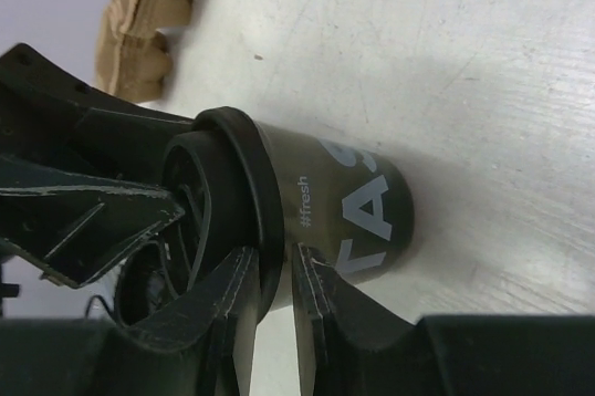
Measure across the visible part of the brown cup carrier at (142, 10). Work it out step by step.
Real span ≈ 8.9 cm
Endpoints: (108, 4), (190, 19)
Span in pixels = √((190 − 108)² + (19 − 4)²) = 83 px
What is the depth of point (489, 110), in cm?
18.0
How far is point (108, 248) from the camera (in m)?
0.205
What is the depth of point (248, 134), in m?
0.154
